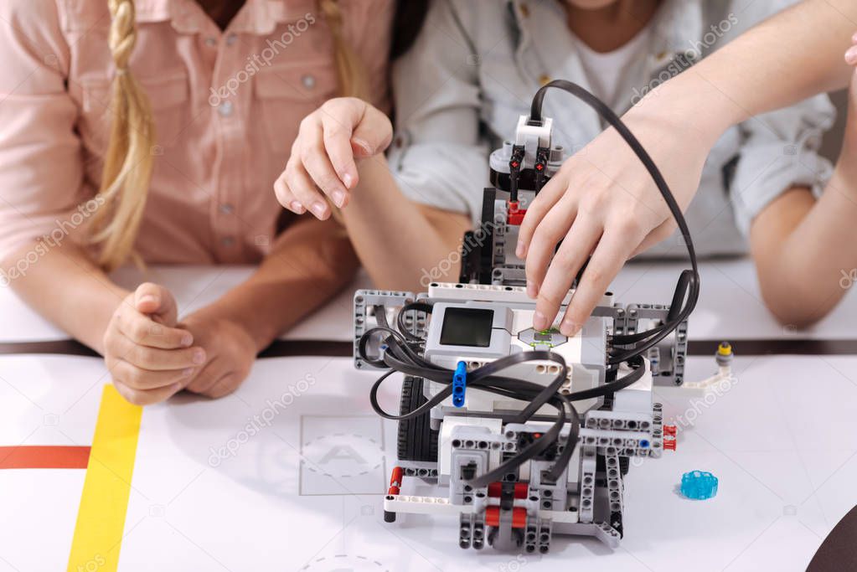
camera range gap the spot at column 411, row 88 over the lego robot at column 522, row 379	330 mm
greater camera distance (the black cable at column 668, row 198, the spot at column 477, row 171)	The spot at column 477, row 171
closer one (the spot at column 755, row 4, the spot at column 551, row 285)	The spot at column 551, row 285
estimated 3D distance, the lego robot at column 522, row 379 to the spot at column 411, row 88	403 mm
